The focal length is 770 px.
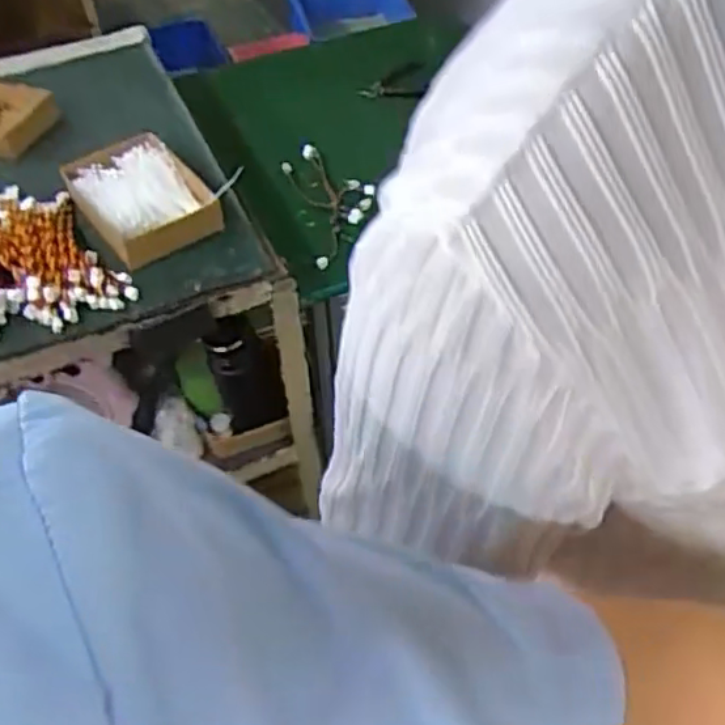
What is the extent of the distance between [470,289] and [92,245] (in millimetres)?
906

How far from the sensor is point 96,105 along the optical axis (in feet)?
4.206

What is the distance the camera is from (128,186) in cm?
105.2

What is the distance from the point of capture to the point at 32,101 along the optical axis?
49.65 inches

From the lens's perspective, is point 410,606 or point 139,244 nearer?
point 410,606

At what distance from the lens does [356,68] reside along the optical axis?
1368 millimetres

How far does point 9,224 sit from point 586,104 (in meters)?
0.966

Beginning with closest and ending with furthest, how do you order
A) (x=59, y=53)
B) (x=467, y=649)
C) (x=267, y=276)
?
(x=467, y=649)
(x=267, y=276)
(x=59, y=53)

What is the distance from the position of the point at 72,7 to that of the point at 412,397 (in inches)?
100.78

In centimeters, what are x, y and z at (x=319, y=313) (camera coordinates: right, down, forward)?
(-5.9, -6.8, 106.6)

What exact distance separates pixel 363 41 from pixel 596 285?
129.1 centimetres

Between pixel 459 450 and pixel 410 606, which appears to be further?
pixel 459 450

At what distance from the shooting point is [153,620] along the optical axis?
0.176m

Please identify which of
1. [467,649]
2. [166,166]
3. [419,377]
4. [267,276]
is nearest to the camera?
[467,649]

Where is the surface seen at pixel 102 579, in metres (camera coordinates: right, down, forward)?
(-0.058, 0.048, 0.173)

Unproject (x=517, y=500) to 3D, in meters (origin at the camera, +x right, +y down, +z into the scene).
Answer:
(0.056, 0.050, 0.279)

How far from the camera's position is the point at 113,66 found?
50.30 inches

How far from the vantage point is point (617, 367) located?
0.235 metres

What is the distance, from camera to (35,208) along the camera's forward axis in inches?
40.76

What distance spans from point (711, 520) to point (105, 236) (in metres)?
0.900

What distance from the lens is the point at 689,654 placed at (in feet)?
0.861

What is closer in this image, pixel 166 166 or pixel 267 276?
pixel 267 276

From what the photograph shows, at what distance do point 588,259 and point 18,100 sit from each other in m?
1.267
